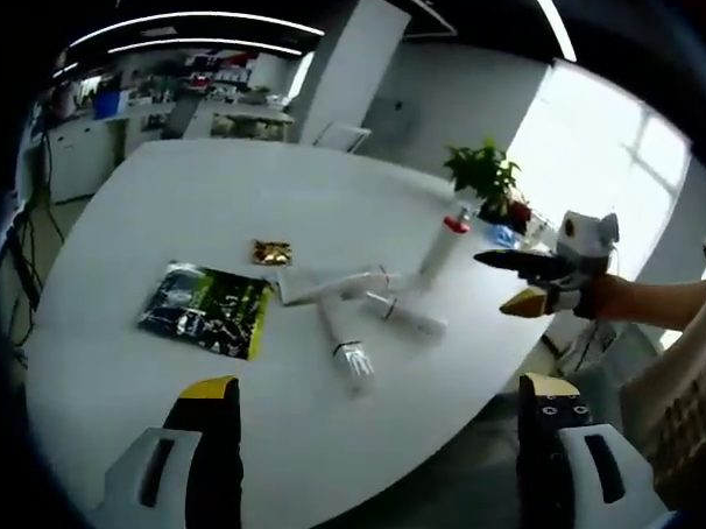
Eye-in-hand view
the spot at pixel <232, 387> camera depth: 9.1 cm
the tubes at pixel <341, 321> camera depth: 30.6 cm
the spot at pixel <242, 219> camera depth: 41.8 cm
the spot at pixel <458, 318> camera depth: 38.6 cm
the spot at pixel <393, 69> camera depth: 271.2 cm
